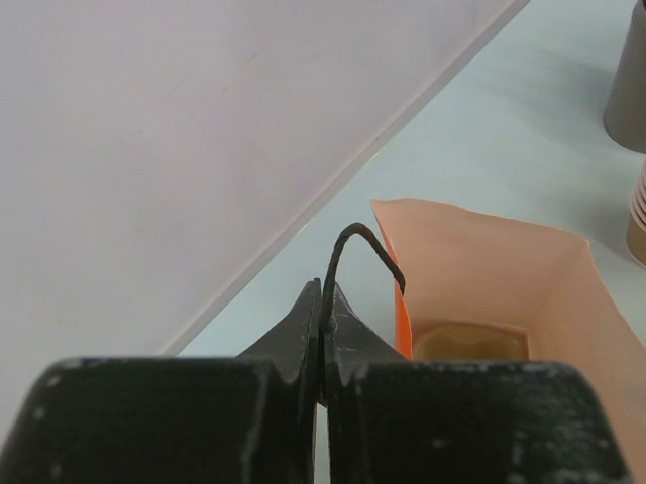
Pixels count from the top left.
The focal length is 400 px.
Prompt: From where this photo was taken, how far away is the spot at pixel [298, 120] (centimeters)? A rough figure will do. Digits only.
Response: 50

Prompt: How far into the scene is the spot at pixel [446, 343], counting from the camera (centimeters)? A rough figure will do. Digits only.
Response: 36

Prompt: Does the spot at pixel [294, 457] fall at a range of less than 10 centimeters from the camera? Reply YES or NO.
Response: YES.

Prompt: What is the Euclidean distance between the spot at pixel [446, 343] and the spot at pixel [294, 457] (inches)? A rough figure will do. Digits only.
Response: 13

